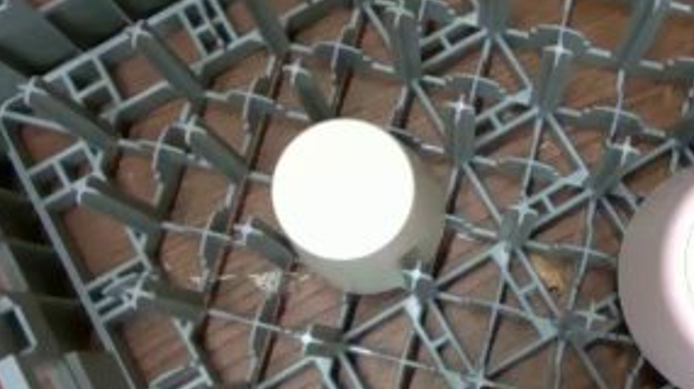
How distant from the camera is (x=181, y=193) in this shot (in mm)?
446

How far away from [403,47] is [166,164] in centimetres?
14.2

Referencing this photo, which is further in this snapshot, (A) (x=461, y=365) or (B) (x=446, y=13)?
(B) (x=446, y=13)

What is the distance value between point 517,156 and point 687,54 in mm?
112

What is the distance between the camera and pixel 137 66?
45.9 cm

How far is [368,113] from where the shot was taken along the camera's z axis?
0.442m

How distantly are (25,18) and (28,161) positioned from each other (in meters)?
0.084

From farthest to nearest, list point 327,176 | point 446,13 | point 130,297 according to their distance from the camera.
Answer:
point 446,13
point 130,297
point 327,176

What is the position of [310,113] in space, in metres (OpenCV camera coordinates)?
(-0.017, -0.042, 0.422)

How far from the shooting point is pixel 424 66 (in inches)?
17.05

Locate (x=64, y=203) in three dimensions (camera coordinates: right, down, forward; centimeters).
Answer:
(-14.9, 0.5, 44.8)

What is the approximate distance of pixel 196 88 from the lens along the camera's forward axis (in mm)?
437

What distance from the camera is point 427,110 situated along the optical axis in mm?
433

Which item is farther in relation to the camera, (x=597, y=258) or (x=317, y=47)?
(x=317, y=47)

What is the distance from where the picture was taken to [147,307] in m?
0.401

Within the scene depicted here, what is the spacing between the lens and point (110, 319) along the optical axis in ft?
1.404

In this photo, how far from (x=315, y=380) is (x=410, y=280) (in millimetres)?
87

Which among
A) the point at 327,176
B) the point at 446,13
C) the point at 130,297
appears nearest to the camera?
the point at 327,176

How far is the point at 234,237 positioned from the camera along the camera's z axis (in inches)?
17.18

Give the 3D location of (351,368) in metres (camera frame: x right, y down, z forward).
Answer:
(0.004, 0.090, 0.406)

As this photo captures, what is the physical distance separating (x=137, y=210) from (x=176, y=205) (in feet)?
0.099

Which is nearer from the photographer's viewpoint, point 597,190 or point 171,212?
point 597,190

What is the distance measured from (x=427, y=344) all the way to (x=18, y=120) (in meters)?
0.253
